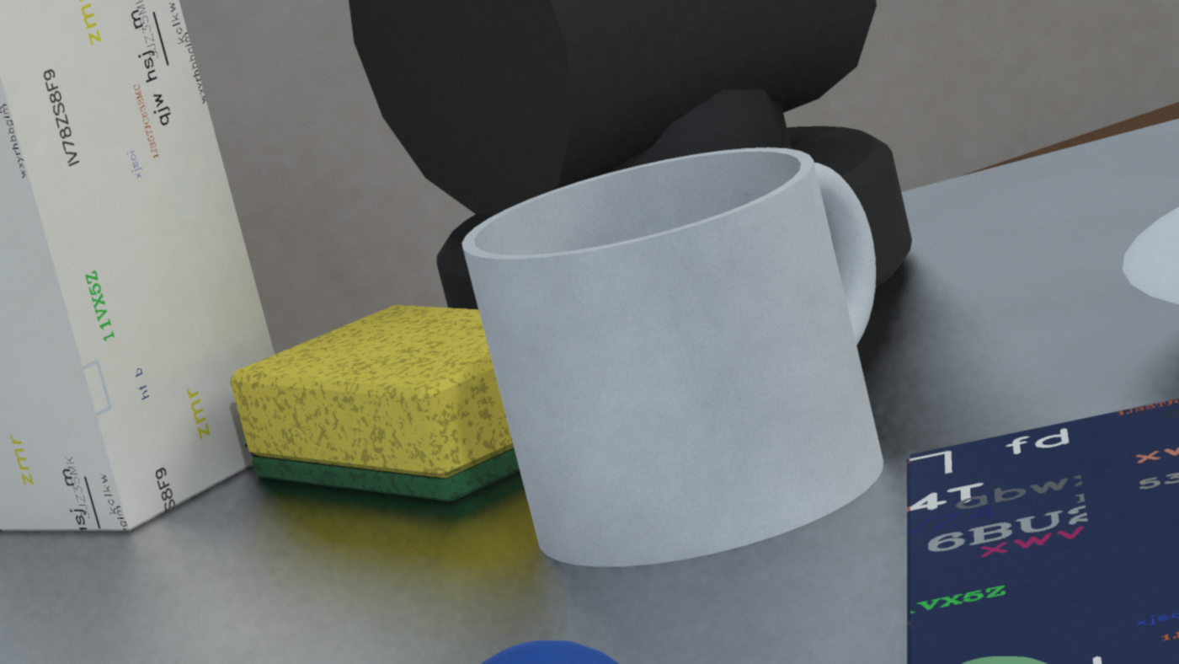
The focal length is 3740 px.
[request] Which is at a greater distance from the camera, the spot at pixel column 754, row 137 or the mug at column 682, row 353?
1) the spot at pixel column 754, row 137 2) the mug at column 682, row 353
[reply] 1
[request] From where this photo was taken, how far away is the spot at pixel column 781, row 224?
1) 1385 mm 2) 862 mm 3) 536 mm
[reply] 2
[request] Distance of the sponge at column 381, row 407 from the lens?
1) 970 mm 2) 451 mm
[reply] 1
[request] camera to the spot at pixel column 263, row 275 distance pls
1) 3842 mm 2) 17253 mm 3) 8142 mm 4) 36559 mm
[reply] 1
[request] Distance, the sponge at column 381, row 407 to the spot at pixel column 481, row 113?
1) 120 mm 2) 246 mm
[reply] 1
